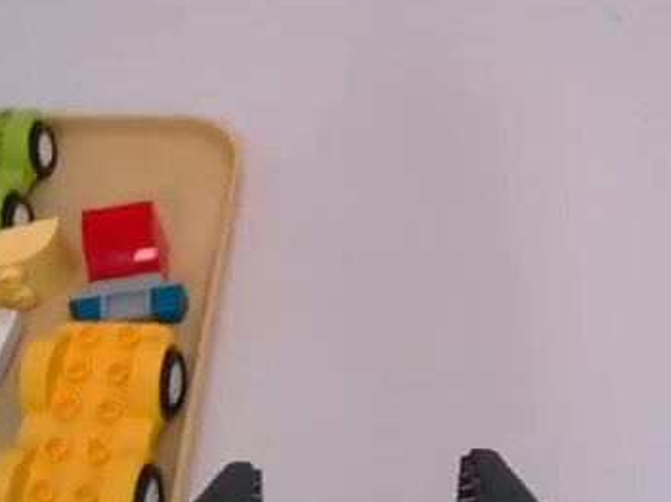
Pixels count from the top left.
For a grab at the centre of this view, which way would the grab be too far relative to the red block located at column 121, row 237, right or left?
right

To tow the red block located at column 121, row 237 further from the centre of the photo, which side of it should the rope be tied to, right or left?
left

